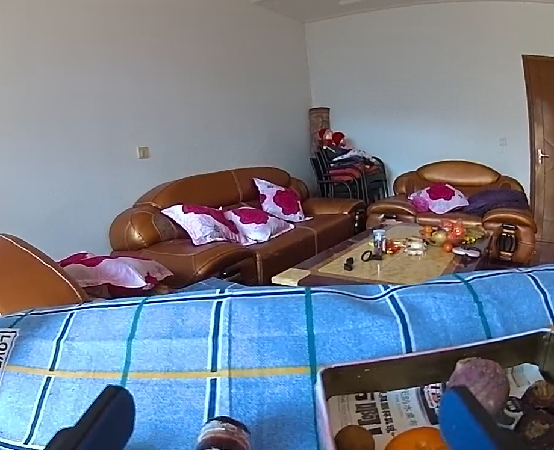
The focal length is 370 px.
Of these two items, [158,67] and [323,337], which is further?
[158,67]

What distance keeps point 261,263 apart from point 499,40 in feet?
12.052

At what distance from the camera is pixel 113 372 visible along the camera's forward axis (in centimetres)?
27.3

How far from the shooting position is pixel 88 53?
7.173 feet

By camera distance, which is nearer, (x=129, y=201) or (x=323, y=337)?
(x=323, y=337)

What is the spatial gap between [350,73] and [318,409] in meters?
4.604

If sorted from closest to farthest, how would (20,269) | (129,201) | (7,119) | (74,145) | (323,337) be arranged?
(323,337) → (20,269) → (7,119) → (74,145) → (129,201)

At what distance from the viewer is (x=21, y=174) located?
1.864 meters

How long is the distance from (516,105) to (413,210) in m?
1.879

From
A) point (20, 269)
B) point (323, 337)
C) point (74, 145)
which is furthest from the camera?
point (74, 145)

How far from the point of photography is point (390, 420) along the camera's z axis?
221 mm

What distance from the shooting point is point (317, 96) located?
14.841 feet

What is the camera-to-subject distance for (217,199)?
2.824 meters

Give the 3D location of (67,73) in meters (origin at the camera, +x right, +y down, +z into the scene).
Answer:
(-1.409, -1.093, 2.072)

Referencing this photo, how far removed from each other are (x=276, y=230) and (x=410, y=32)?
308.0 cm

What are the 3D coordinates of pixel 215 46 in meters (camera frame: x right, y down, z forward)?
(-0.583, -1.725, 3.204)

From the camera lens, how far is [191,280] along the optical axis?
5.923ft

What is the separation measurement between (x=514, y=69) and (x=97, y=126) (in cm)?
407.8

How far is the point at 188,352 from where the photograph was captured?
286mm

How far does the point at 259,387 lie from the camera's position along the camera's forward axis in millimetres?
261

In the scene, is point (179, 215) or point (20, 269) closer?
point (20, 269)

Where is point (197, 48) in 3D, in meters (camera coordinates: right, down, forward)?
(-0.712, -1.632, 3.040)

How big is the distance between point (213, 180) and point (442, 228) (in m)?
1.790
